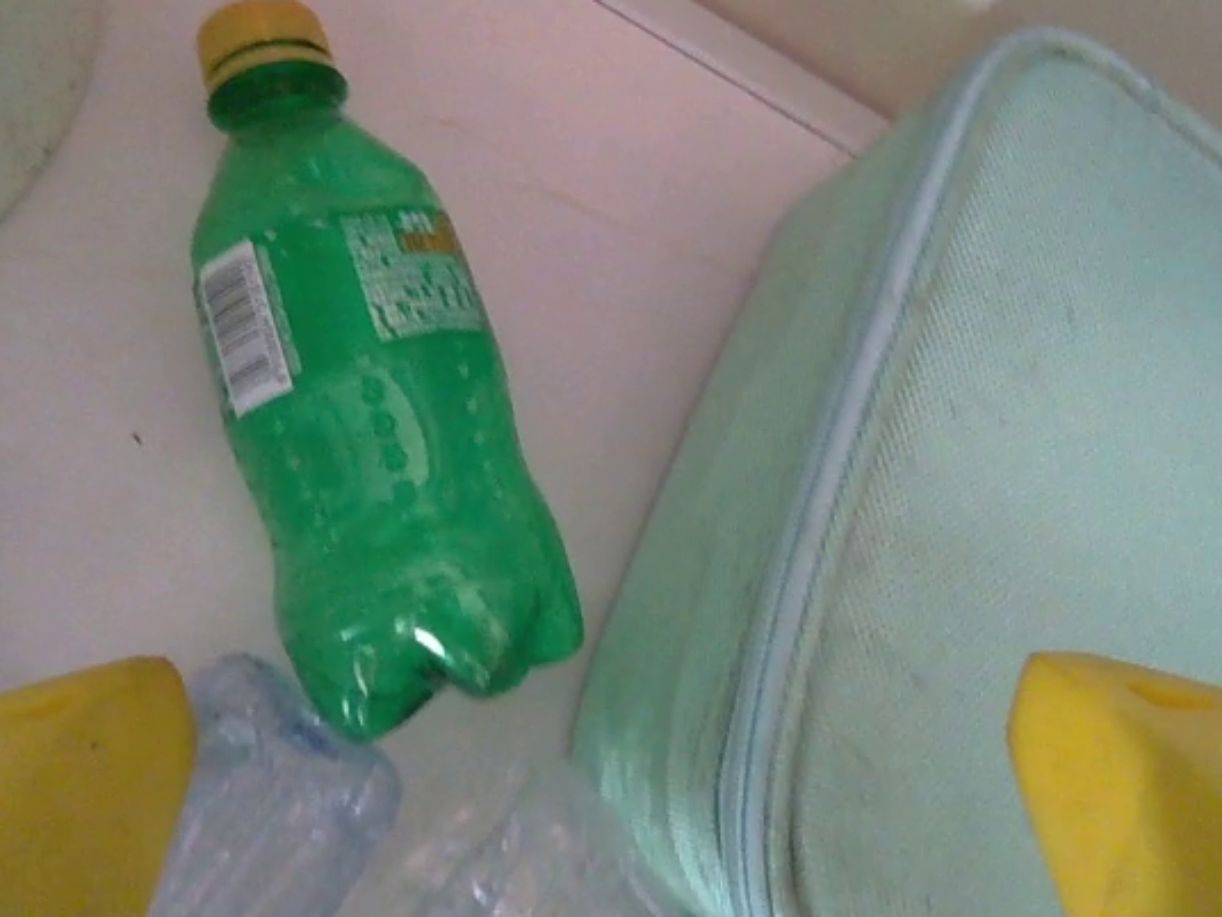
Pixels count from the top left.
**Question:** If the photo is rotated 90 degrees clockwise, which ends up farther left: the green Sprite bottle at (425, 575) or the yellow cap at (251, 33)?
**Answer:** the green Sprite bottle

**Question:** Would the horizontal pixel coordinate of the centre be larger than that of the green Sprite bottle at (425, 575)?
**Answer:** yes

